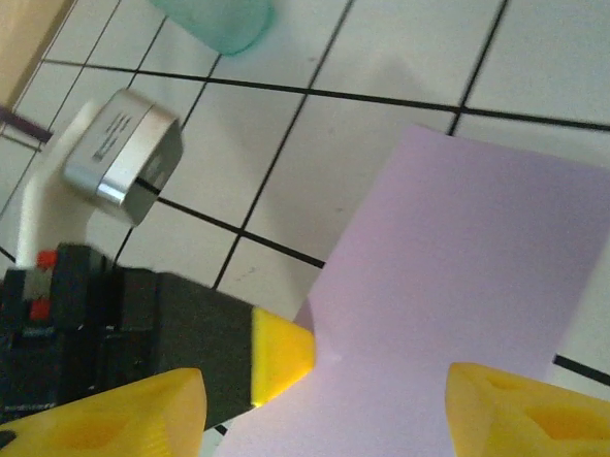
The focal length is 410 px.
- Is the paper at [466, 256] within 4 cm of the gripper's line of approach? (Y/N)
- N
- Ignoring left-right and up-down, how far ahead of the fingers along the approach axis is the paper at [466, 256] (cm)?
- ~9.2 cm
